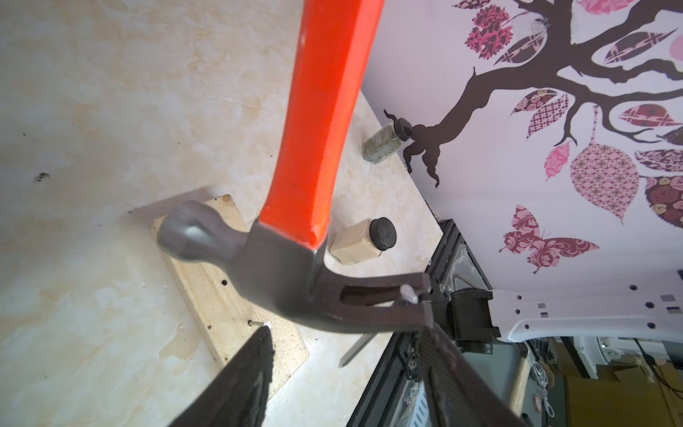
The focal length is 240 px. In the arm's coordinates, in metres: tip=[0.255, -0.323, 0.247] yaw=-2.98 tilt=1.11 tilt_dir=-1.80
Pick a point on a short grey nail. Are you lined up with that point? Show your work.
Short grey nail: pixel (408, 295)
Spot straight below the gripper: (344, 339)
Error right in the picture ≈ 0.009 m
Error up in the picture ≈ 0.014 m
Picture right, in the arm's axes = (cos(yaw), sin(yaw)) = (cos(-2.98), sin(-2.98)) = (-0.987, -0.161)
Picture up, in the arm's axes = (-sin(yaw), cos(yaw)) = (0.161, -0.987)
Move = error right × picture right + error up × picture up = 0.009 × (-0.987, -0.161) + 0.014 × (0.161, -0.987) = (-0.007, -0.015) m
Target = tip + move = (0.255, -0.323) + (-0.007, -0.015) = (0.248, -0.338) m
Length of the move = √((-0.007)² + (-0.015)²) = 0.017 m
Lined up (within 0.02 m)? 0.017 < 0.02, so yes
